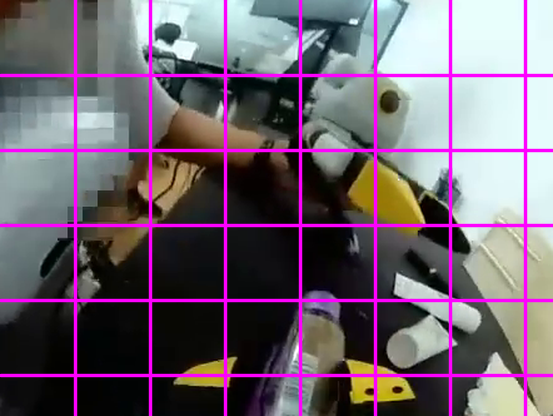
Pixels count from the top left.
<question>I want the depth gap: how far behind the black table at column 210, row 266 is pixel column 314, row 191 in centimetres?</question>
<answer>7.7 cm</answer>
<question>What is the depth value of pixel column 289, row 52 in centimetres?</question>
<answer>75.9 cm</answer>
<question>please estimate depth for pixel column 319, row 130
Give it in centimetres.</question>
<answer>18.5 cm</answer>
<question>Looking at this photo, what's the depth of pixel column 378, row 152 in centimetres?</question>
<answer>21.9 cm</answer>
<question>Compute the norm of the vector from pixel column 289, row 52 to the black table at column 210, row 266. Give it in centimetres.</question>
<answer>80.5 cm</answer>
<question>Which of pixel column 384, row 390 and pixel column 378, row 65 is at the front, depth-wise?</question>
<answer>pixel column 384, row 390</answer>
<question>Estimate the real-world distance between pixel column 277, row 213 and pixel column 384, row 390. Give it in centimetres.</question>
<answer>22.4 cm</answer>
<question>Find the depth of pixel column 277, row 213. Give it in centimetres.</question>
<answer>28.3 cm</answer>
